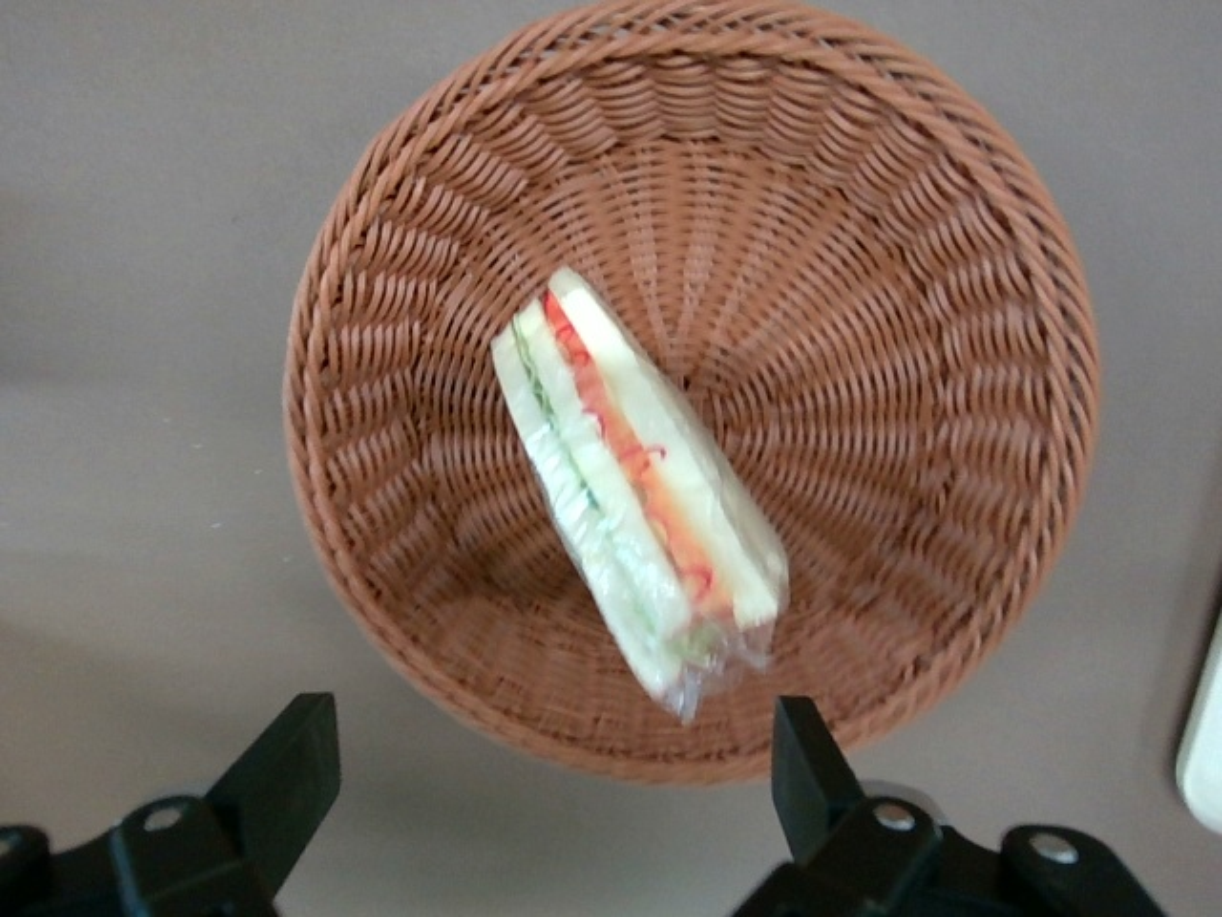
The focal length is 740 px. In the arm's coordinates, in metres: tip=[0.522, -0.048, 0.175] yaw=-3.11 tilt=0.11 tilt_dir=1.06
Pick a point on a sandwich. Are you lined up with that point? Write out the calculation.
Sandwich: pixel (636, 503)
Where the gripper would land: (588, 577)
Gap right in the picture ≈ 0.015 m
Gap up in the picture ≈ 0.023 m
Picture right, in the arm's axes = (cos(yaw), sin(yaw)) = (cos(-3.11), sin(-3.11)) = (-1.000, -0.032)
Picture up, in the arm's axes = (-sin(yaw), cos(yaw)) = (0.032, -1.000)
Move = gap right · picture right + gap up · picture up = 0.015 · (-1.000, -0.032) + 0.023 · (0.032, -1.000) = (-0.014, -0.023) m
Target = tip + move = (0.522, -0.048) + (-0.014, -0.023) = (0.508, -0.071) m
Distance to move = √((-0.014)² + (-0.023)²) = 0.027 m
Lined up (within 0.02 m)? 0.027 ≥ 0.02, so no
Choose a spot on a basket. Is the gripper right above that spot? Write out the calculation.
Basket: pixel (917, 287)
Where the gripper would land: (588, 577)
Gap right in the picture ≈ 0.124 m
Gap up in the picture ≈ 0.085 m
Picture right, in the arm's axes = (cos(yaw), sin(yaw)) = (cos(-3.11), sin(-3.11)) = (-1.000, -0.032)
Picture up, in the arm's axes = (-sin(yaw), cos(yaw)) = (0.032, -1.000)
Move = gap right · picture right + gap up · picture up = 0.124 · (-1.000, -0.032) + 0.085 · (0.032, -1.000) = (-0.121, -0.089) m
Target = tip + move = (0.522, -0.048) + (-0.121, -0.089) = (0.401, -0.137) m
Distance to move = √((-0.121)² + (-0.089)²) = 0.150 m
Lined up (within 0.02 m)? 0.150 ≥ 0.02, so no
